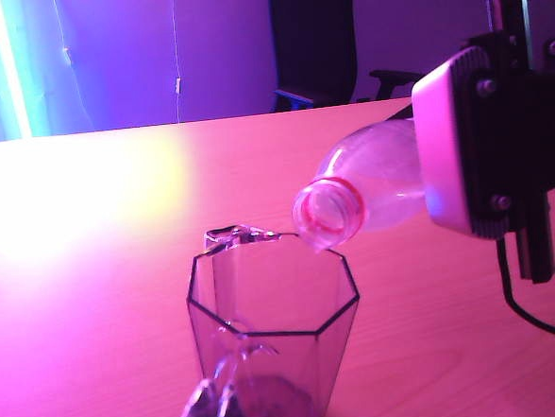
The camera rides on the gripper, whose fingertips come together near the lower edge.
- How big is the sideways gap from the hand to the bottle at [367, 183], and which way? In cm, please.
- right: 6.1 cm
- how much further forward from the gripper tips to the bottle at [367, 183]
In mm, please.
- 132 mm
